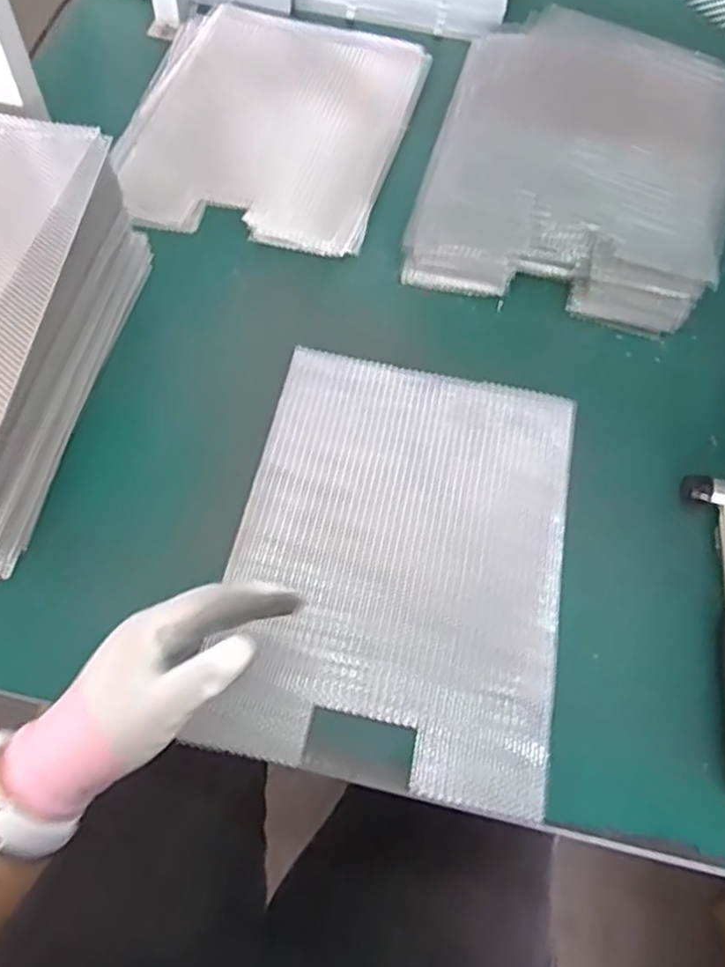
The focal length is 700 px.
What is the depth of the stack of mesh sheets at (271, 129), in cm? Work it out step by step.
Endpoints: (137, 107), (393, 158)
Physical span ≈ 28.1 cm
Apparent span = √((393 − 137)² + (158 − 107)²) = 261 px
Depth = focal length × physical span / apparent span = 700 × 28.1 / 261 = 75.4 cm
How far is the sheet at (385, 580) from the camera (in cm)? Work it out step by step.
Endpoints: (466, 379), (367, 785)
Physical span ≈ 32.1 cm
Apparent span = √((466 − 367)² + (785 − 379)²) = 418 px
Depth = focal length × physical span / apparent span = 700 × 32.1 / 418 = 53.8 cm
